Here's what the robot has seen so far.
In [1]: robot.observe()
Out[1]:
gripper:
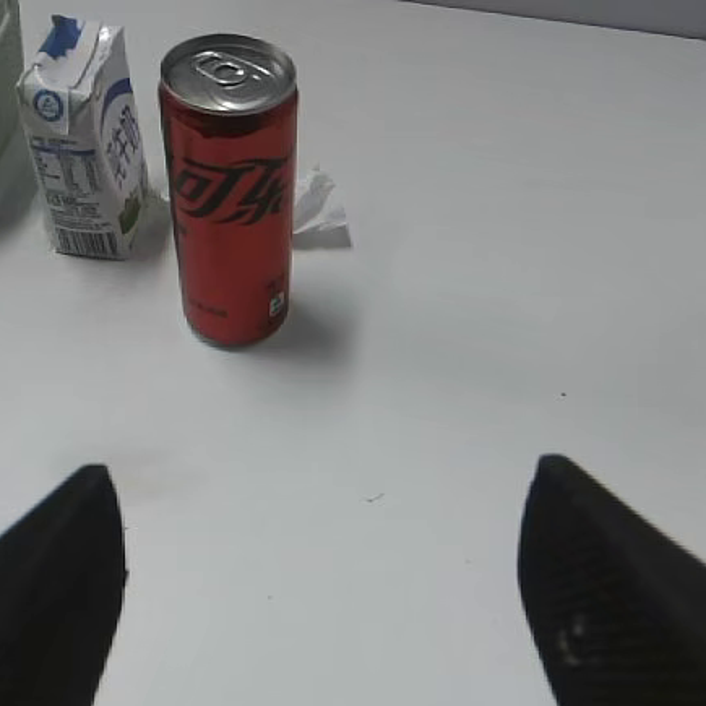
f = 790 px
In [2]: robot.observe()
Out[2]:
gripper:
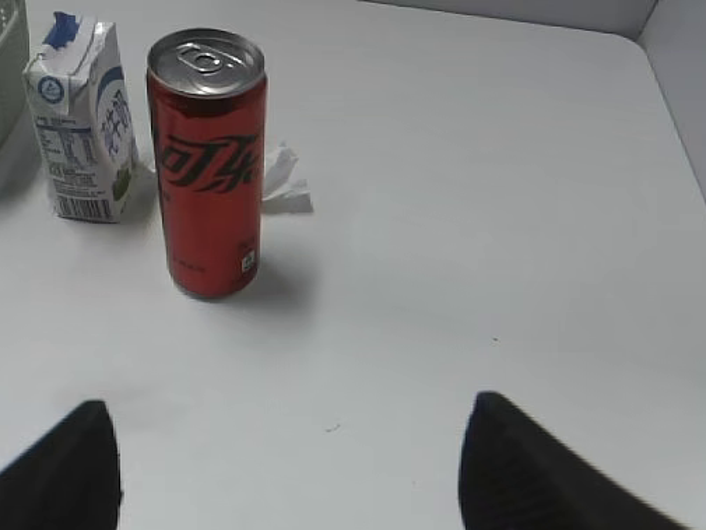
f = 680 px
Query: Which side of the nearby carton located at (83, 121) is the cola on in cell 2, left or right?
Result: right
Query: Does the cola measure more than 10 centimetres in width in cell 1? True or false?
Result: False.
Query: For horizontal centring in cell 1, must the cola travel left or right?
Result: right
